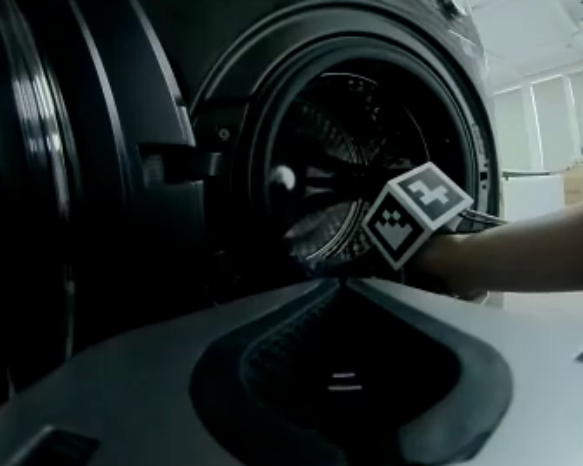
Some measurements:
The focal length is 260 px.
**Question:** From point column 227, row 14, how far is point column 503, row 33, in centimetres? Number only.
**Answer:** 474.5

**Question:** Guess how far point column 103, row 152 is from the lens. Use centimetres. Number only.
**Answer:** 13.5

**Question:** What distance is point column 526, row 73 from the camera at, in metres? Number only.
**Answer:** 3.636

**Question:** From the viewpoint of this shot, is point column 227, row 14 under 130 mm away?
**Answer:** No

